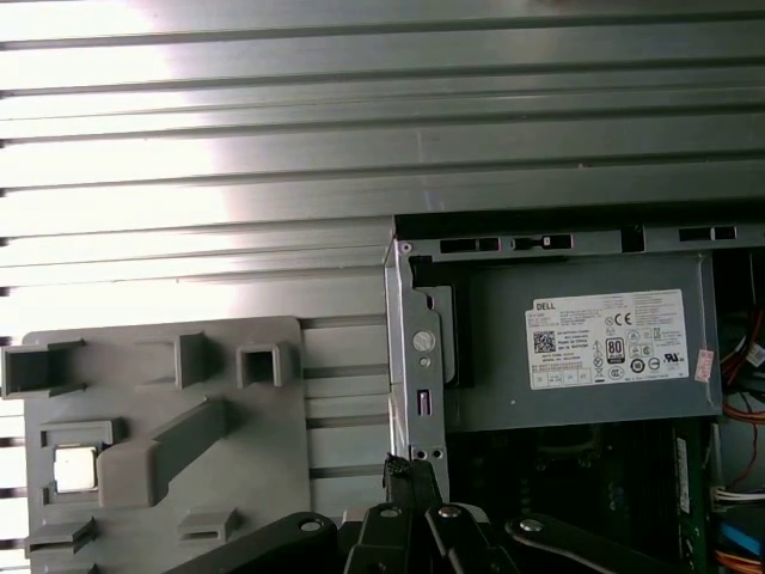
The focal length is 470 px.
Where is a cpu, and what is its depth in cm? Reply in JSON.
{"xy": [75, 470], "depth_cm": 35.3}
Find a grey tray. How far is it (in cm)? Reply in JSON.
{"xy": [276, 480], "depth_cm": 37.0}
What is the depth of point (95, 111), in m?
0.382
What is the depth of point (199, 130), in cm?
38.4
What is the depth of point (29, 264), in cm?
37.8
